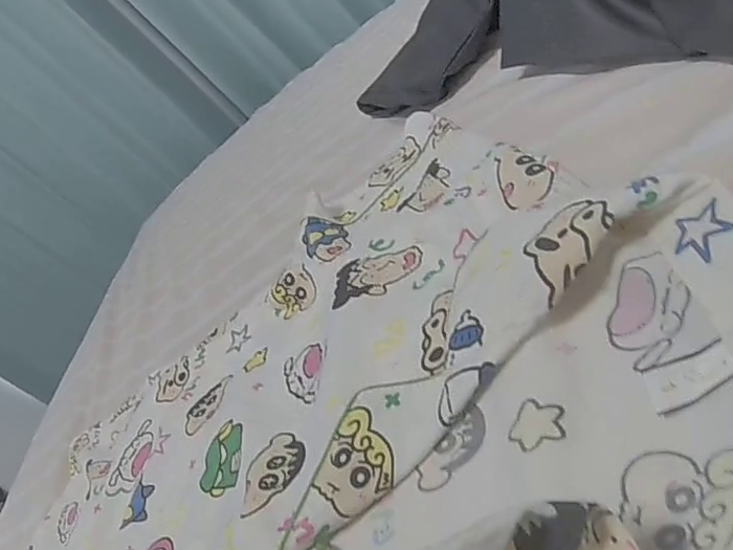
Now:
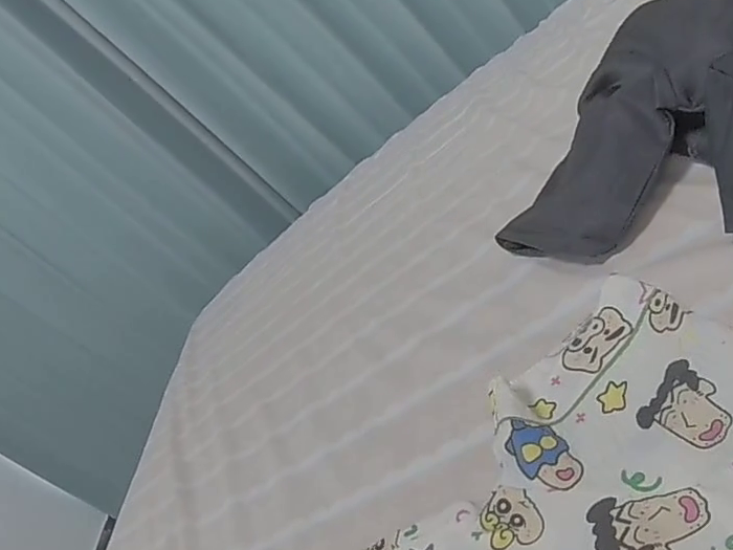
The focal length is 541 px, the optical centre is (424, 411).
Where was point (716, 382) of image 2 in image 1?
[450, 168]
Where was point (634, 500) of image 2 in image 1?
[370, 257]
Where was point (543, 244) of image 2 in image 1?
[389, 103]
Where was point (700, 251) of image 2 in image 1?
[494, 90]
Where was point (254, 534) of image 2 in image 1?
[144, 358]
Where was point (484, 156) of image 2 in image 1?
[388, 51]
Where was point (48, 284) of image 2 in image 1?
[15, 186]
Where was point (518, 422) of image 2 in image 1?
[314, 219]
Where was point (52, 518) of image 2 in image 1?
[13, 417]
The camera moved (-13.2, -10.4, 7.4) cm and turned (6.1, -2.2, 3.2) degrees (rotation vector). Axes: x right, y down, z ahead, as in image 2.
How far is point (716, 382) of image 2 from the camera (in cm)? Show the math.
Match in image 1: (450, 168)
Lens distortion: too large to triangulate
Depth by eye ≈ 26.4 cm
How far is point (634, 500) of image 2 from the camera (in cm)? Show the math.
Match in image 1: (370, 257)
Lens distortion: too large to triangulate
Depth by eye ≈ 26.6 cm
